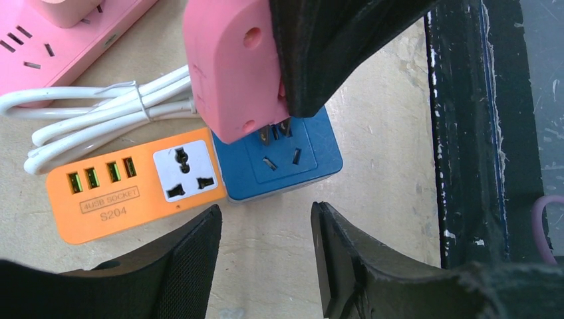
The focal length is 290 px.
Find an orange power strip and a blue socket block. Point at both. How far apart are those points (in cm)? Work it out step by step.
Orange power strip: pixel (114, 191), depth ~ 17.4 cm
Blue socket block: pixel (263, 172), depth ~ 13.5 cm
Difference in the image plane ~ 9.6 cm
Depth difference = 17.4 - 13.5 = 3.9 cm
Total distance = sqrt(difference in the image plane**2 + depth difference**2) = sqrt(9.6**2 + 3.9**2) = 10.4 cm
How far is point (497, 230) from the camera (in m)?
0.258
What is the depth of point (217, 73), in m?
0.078
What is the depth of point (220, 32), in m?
0.069
